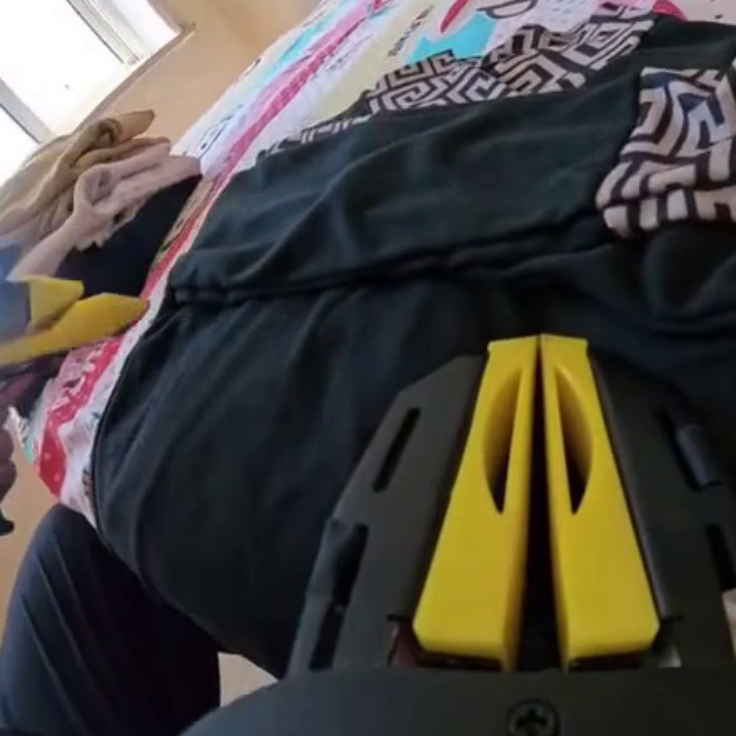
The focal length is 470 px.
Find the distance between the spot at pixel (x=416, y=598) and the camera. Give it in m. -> 0.065 m
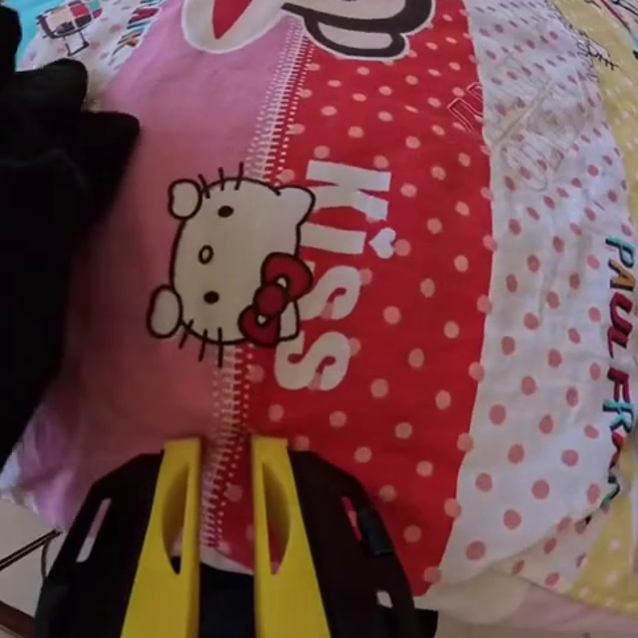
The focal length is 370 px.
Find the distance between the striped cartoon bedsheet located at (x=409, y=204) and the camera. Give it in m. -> 0.175 m
